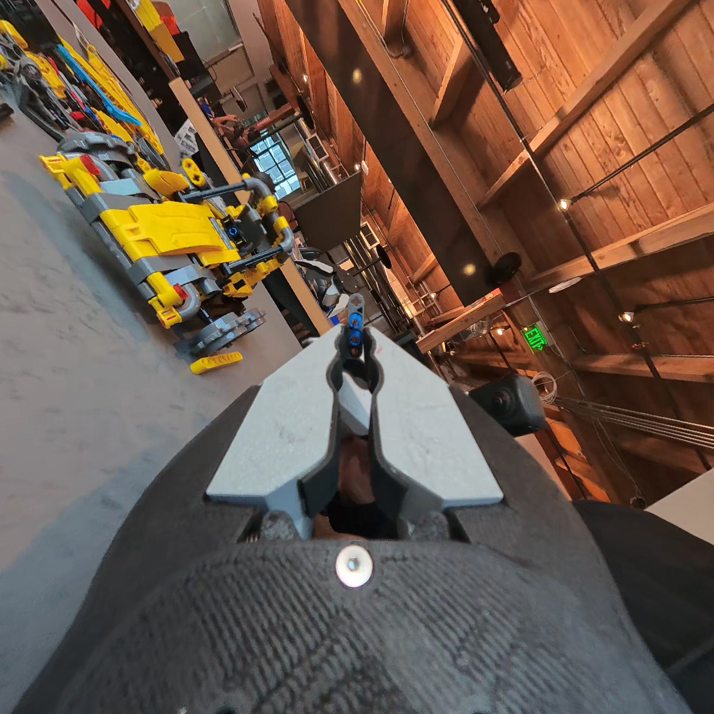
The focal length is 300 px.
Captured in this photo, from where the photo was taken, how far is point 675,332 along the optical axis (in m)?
2.86

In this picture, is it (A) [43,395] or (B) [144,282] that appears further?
(B) [144,282]

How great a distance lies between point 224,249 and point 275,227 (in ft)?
0.16

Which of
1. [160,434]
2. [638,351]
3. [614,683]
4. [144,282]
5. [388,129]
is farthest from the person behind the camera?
[388,129]

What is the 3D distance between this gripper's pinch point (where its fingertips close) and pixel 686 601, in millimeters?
281

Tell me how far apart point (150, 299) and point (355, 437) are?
163mm

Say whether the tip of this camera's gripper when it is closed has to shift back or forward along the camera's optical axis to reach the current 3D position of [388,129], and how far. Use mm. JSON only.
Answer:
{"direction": "forward", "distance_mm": 3827}

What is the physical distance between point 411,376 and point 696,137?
3.37 m

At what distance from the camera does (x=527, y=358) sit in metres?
4.80

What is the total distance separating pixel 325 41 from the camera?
3.96 metres

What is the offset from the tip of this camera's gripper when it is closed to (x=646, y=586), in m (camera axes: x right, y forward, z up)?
(0.198, 0.052, -0.171)

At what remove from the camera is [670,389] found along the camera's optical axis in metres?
3.06

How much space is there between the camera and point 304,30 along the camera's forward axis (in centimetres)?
400.3

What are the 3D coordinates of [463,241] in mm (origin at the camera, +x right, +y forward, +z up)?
(1407, 3969, 1530)

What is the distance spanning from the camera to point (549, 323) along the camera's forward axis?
402.2 centimetres

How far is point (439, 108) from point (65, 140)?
4634 mm

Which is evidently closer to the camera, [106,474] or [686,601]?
[106,474]

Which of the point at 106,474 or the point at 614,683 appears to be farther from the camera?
the point at 106,474

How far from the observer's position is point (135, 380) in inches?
5.06

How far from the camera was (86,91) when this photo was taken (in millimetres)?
267

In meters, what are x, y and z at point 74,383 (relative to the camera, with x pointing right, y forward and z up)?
(-0.095, 0.101, -0.009)

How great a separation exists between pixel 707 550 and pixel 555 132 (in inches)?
139.08

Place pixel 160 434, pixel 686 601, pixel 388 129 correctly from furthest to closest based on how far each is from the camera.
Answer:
pixel 388 129
pixel 686 601
pixel 160 434

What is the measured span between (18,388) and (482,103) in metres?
4.61

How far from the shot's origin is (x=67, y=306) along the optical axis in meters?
0.12

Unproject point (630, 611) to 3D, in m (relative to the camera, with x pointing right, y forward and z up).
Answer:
(0.175, 0.192, -0.163)

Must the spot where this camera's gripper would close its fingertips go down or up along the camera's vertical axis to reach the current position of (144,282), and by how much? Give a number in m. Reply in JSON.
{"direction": "up", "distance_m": 0.022}
